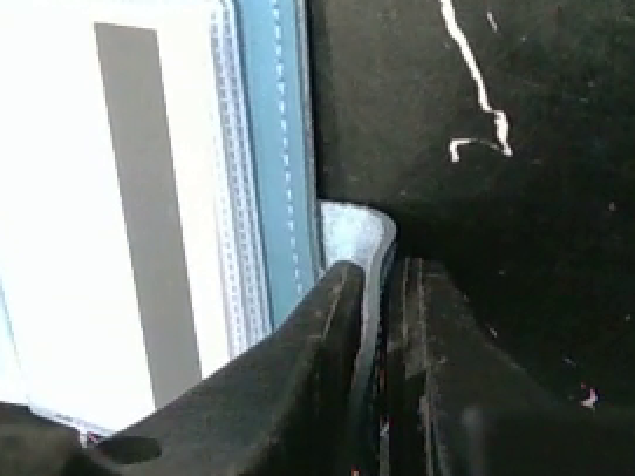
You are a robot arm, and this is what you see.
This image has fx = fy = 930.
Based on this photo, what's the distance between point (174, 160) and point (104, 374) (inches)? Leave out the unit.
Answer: 2
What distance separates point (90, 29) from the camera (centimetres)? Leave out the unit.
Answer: 15
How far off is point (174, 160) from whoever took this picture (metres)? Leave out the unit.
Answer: 0.16
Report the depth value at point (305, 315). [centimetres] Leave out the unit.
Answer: 12
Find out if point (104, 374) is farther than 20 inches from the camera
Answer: No.
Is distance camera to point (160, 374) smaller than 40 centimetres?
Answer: Yes.
